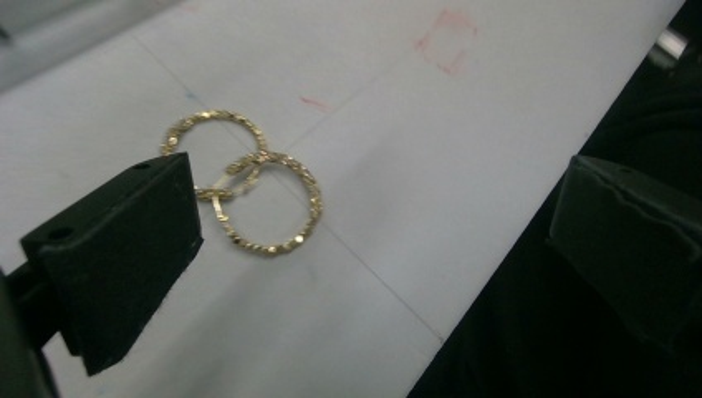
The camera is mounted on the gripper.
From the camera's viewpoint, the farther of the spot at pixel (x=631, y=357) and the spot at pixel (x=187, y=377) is the spot at pixel (x=631, y=357).
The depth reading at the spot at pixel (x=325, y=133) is 173 mm.
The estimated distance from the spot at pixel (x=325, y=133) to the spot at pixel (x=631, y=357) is 175 mm.
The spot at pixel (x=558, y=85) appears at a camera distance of 219 mm.
